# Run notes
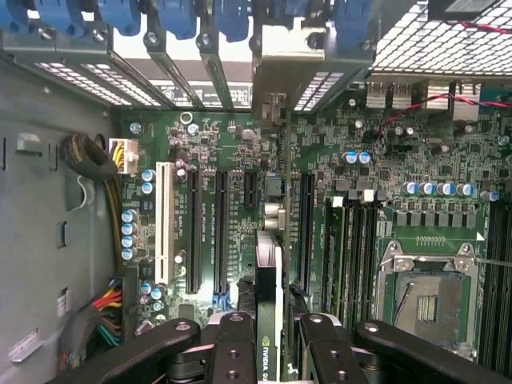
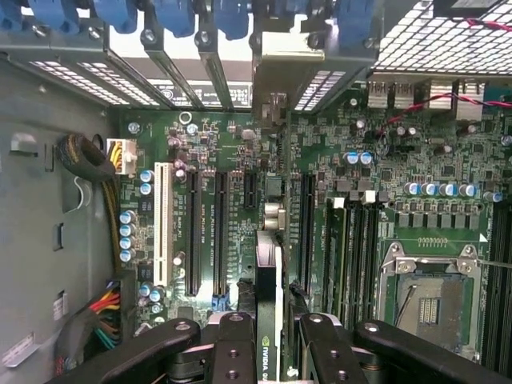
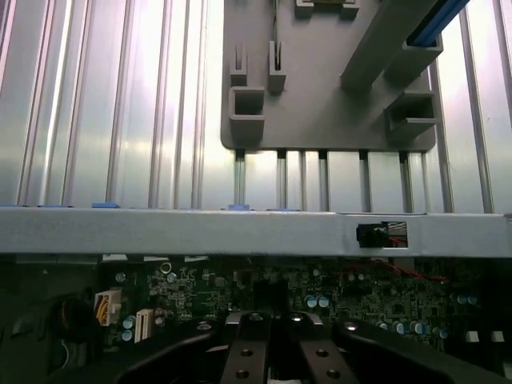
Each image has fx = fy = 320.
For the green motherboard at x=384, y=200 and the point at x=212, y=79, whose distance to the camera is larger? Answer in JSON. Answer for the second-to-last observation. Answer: {"result": "green motherboard at x=384, y=200"}
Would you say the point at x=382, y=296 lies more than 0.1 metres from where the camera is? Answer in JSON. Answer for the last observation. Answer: {"result": true}
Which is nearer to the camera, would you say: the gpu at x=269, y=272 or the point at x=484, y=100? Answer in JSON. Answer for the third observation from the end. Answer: {"result": "gpu at x=269, y=272"}
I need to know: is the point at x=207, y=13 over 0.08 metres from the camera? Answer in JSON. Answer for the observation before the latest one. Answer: {"result": true}
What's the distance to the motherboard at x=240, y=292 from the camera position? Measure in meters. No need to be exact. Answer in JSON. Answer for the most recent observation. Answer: {"result_m": 0.26}
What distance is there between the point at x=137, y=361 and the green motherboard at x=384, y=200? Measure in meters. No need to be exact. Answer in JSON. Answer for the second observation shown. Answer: {"result_m": 0.18}
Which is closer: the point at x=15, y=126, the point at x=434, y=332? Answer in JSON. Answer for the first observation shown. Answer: {"result": "point at x=15, y=126"}
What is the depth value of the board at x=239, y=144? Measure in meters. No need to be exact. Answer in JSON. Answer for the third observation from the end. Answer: {"result_m": 0.23}
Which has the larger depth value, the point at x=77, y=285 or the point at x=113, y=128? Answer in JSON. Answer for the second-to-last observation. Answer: {"result": "point at x=113, y=128"}
